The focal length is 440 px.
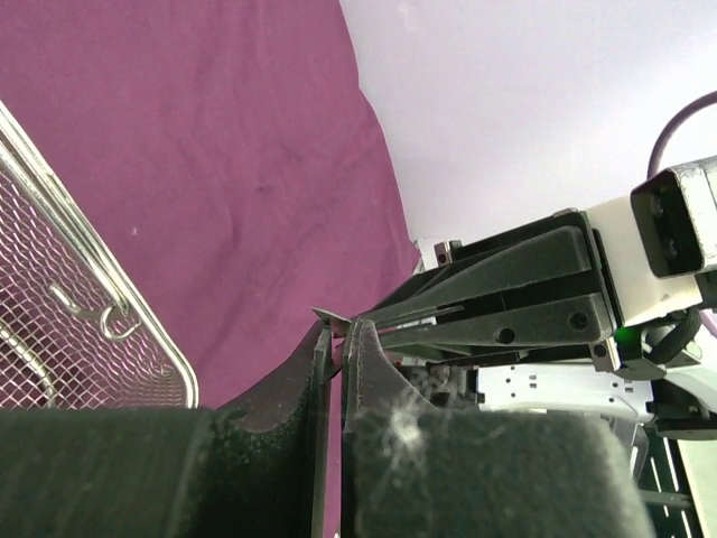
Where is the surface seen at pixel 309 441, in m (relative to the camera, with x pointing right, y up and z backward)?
(-0.008, -0.024, -0.062)

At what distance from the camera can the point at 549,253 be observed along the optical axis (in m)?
0.20

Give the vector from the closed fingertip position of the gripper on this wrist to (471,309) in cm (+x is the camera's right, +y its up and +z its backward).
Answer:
(6.1, 0.1, -6.8)

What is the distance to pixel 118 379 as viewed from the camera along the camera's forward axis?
233mm

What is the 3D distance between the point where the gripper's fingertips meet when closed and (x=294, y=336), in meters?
0.29

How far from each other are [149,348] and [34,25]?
0.18 metres

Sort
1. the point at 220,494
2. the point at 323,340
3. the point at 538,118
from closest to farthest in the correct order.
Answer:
the point at 220,494
the point at 323,340
the point at 538,118

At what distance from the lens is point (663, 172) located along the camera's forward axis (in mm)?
177

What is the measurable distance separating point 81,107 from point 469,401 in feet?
1.66

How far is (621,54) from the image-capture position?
1.837ft

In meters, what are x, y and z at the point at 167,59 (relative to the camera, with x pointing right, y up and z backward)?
(-0.138, 0.152, -0.307)

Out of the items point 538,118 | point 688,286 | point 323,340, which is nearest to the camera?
point 323,340

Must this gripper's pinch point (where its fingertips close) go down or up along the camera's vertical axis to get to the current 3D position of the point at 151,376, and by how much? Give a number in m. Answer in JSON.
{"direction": "down", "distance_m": 0.033}

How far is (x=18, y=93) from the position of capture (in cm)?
21.7

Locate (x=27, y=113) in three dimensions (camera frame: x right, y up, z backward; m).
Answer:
(-0.170, 0.081, -0.220)

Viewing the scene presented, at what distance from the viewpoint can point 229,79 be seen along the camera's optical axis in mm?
368

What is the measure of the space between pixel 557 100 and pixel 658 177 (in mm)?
504

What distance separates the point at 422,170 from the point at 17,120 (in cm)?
59.6

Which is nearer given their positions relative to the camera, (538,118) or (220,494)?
(220,494)

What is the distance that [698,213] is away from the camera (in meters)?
0.17

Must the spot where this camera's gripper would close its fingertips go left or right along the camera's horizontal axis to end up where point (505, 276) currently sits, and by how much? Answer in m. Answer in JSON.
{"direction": "right", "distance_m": 0.076}

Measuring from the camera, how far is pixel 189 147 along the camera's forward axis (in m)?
0.32

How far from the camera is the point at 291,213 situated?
44.6 centimetres

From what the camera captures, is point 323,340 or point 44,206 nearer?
point 323,340

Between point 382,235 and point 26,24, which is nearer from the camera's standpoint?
point 26,24

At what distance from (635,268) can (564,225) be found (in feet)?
0.12

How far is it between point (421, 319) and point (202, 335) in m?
0.18
